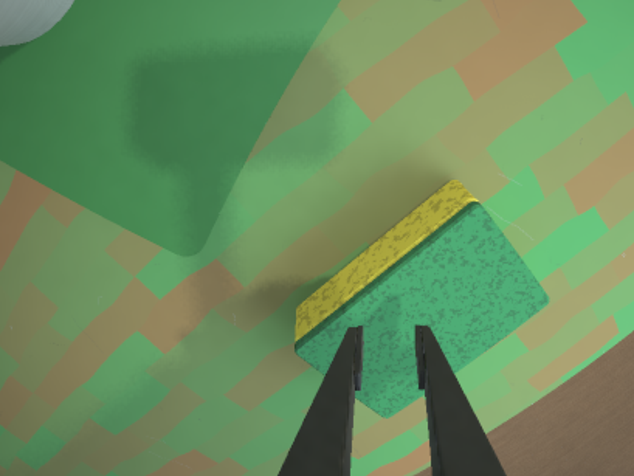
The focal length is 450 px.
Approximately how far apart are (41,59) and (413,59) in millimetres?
161

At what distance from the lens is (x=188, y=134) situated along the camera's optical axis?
0.18 meters

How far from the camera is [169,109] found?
0.17 meters

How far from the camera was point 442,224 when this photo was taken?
16.7 centimetres

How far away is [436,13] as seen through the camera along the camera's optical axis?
158 millimetres

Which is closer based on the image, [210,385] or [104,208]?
[104,208]

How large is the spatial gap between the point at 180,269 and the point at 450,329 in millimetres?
126

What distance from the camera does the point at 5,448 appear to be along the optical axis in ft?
0.89

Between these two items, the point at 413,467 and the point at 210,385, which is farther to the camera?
the point at 413,467

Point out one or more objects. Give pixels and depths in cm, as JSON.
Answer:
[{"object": "sponge", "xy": [422, 284], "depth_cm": 17.0}]

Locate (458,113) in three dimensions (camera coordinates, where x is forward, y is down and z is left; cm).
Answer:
(17.6, -5.3, -5.8)

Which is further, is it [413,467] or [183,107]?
[413,467]

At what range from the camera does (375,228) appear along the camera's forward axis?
198 mm

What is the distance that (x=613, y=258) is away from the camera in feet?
0.67

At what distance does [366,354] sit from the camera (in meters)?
0.18

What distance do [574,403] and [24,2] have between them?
64.35 inches

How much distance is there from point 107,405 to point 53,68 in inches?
7.57

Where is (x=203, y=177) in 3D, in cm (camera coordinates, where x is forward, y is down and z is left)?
(18.6, -2.6, 4.9)
